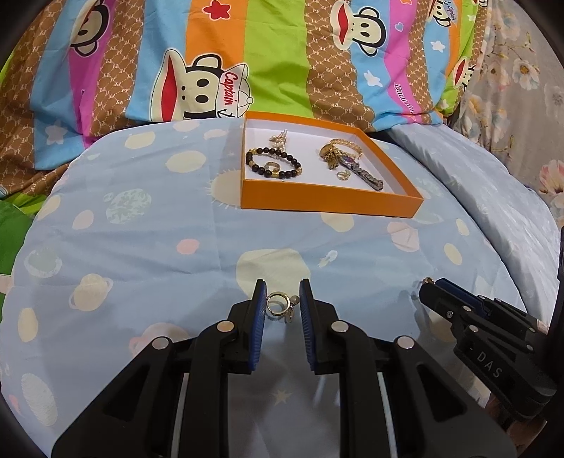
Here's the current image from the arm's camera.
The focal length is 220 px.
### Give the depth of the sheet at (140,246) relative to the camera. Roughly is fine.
0.15 m

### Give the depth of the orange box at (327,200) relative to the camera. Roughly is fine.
0.20 m

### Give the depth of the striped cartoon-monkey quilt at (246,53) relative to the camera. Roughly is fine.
0.35 m

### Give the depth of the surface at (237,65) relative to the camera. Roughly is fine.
0.36 m

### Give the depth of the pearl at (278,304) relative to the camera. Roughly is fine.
0.14 m

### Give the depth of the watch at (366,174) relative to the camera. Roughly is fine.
0.28 m

